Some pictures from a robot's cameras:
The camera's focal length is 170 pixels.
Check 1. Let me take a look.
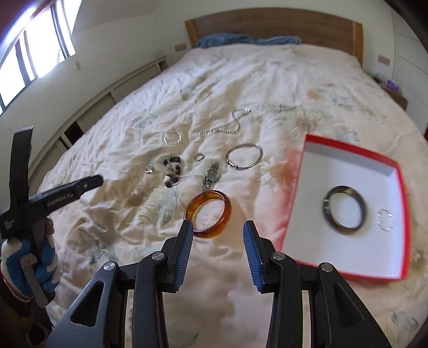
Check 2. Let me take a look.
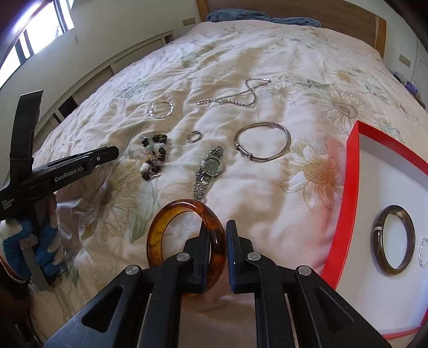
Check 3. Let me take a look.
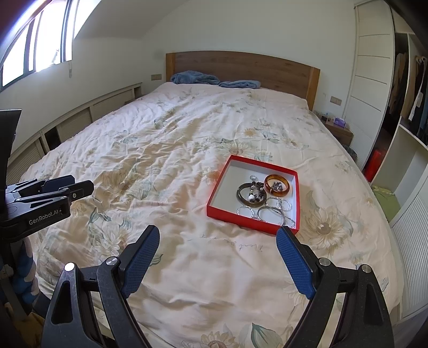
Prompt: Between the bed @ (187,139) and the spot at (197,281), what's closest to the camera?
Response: It's the spot at (197,281).

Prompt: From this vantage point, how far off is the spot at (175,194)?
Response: I'd say 0.400m.

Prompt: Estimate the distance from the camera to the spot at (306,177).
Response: 0.480m or so.

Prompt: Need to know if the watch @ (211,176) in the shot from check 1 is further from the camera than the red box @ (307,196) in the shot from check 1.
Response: Yes.

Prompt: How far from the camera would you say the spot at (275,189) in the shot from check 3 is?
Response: Looks like 0.431m.

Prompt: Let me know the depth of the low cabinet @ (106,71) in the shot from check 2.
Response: It's about 0.982m away.

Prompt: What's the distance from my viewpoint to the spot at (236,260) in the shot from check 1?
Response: About 0.191m from the camera.

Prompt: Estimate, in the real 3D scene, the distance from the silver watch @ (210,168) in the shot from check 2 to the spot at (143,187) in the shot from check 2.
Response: About 0.082m, straight-line.

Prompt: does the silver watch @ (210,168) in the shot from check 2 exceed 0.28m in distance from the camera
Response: No.

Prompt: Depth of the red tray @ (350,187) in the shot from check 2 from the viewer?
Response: About 0.110m.

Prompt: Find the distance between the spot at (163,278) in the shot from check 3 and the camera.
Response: It's about 0.243m away.

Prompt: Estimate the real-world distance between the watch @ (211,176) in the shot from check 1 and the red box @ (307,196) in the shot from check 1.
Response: About 0.165m.

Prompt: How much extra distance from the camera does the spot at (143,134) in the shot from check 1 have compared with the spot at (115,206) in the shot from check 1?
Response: The spot at (143,134) in the shot from check 1 sits 0.132m further back.

